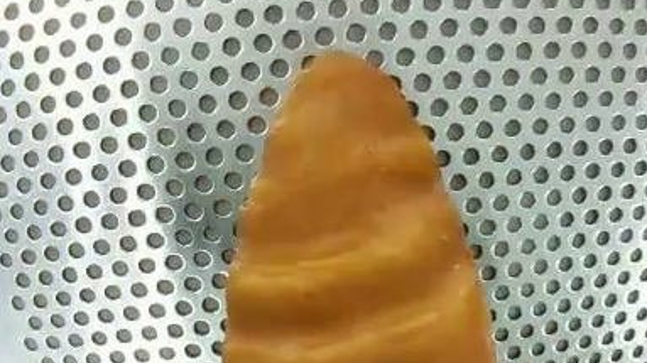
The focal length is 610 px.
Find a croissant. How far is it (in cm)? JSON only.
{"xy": [358, 301], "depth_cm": 13.1}
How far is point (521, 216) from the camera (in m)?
0.172
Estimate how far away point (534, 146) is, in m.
0.165
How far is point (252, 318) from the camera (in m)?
0.138
